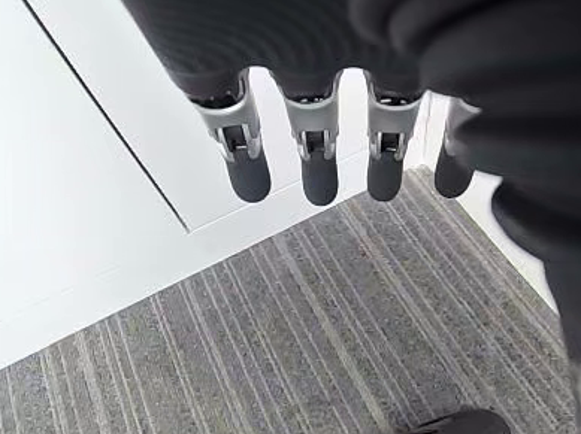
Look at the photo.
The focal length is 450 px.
<question>pixel (x=236, y=333) vs pixel (x=399, y=413), which is further away</question>
<answer>My answer is pixel (x=236, y=333).</answer>
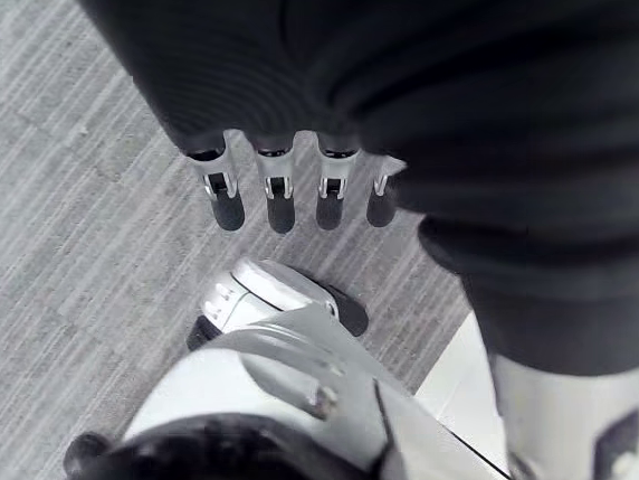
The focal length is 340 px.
<question>pixel (x=482, y=398) vs pixel (x=419, y=261), which is further away</question>
<answer>My answer is pixel (x=419, y=261).</answer>
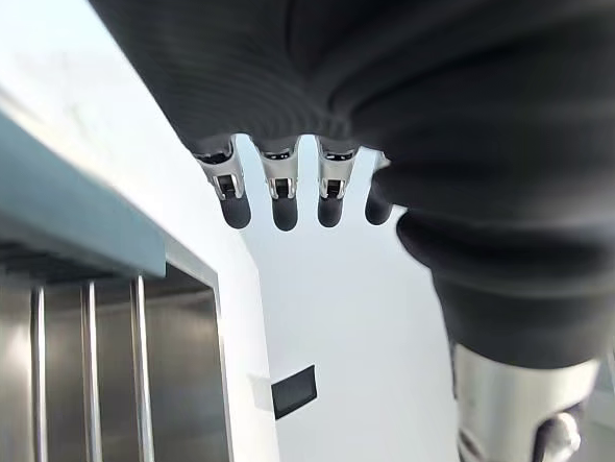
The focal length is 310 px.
<question>pixel (x=23, y=112) vs pixel (x=67, y=232), which is further away</question>
<answer>My answer is pixel (x=23, y=112).</answer>
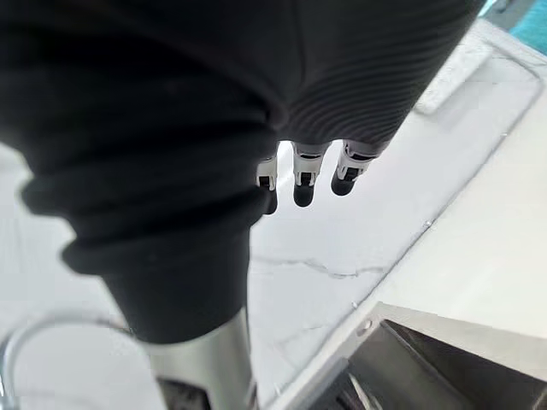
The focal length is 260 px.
<question>pixel (x=483, y=163) vs pixel (x=304, y=157), which is further away</question>
<answer>My answer is pixel (x=483, y=163).</answer>
